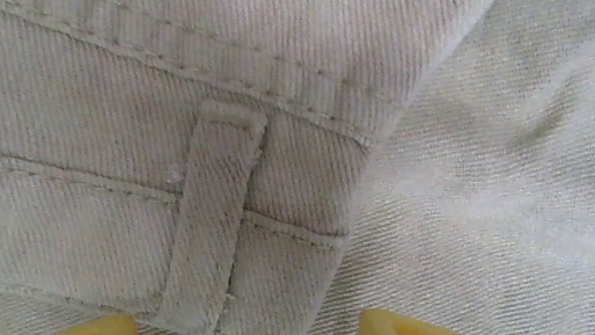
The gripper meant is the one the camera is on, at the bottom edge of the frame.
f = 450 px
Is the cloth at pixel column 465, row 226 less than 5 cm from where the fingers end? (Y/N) N
